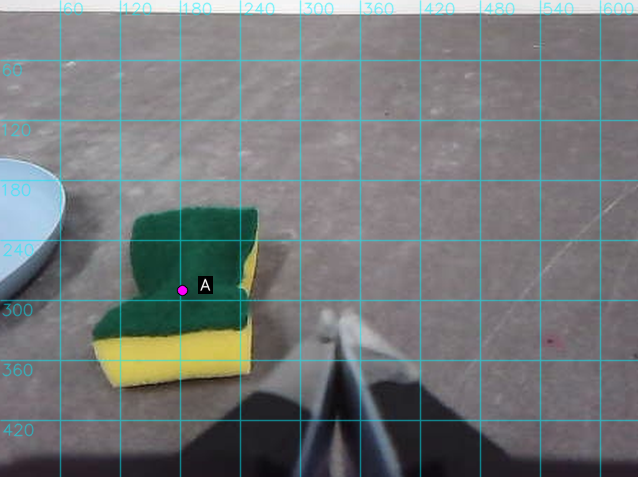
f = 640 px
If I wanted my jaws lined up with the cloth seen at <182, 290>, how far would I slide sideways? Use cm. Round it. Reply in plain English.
For the cloth seen at <182, 290>: 7 centimetres left.

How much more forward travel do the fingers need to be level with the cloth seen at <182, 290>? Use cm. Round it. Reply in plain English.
Estimated 15 centimetres.

